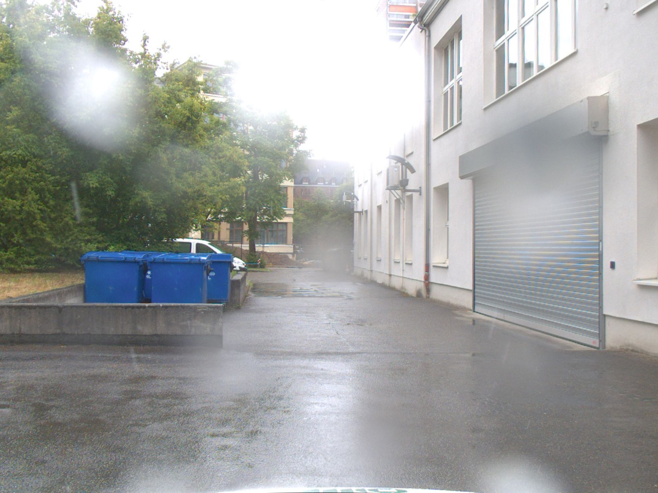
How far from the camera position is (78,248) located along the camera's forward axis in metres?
17.3

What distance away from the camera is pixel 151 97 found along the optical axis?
16.9 metres

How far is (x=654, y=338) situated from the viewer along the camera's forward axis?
9.19 meters

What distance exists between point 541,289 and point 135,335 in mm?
7698

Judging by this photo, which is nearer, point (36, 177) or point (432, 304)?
point (36, 177)

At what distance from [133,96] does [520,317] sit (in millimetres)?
11187

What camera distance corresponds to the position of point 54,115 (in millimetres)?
19349

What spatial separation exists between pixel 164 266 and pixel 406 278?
12154 millimetres

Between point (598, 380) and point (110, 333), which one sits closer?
point (598, 380)

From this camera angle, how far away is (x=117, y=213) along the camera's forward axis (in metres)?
18.9

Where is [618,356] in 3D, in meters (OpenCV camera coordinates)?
(3.98, 1.44, 9.20)

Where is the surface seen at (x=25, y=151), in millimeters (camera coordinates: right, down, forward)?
(-7599, -2266, 16506)

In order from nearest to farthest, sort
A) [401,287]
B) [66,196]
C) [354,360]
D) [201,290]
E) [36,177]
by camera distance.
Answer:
[354,360] < [201,290] < [36,177] < [66,196] < [401,287]

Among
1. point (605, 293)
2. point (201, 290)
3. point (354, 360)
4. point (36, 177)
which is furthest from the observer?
point (36, 177)

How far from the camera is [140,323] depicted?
9.08 meters

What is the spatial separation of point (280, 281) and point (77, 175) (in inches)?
496

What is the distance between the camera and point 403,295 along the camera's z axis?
22.6m

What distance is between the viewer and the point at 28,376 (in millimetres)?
7690

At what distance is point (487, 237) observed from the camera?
52.0 feet

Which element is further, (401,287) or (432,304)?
(401,287)

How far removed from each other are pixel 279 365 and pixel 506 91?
31.8ft

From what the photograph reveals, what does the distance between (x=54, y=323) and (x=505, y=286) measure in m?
9.60

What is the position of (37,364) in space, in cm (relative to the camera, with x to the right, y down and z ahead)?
(-367, 142, 832)
